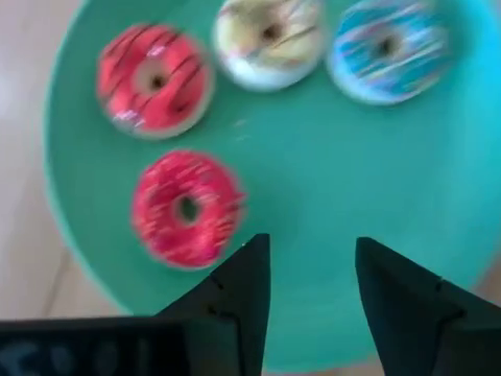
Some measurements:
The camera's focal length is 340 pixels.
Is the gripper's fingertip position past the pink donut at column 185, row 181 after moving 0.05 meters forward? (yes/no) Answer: yes
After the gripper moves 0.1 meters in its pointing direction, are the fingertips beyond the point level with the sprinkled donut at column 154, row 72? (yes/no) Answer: yes
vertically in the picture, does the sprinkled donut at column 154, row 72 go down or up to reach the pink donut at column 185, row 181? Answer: down
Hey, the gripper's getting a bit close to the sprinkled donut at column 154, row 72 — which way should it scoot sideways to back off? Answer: right
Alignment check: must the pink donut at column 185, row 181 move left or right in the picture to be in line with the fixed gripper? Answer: right
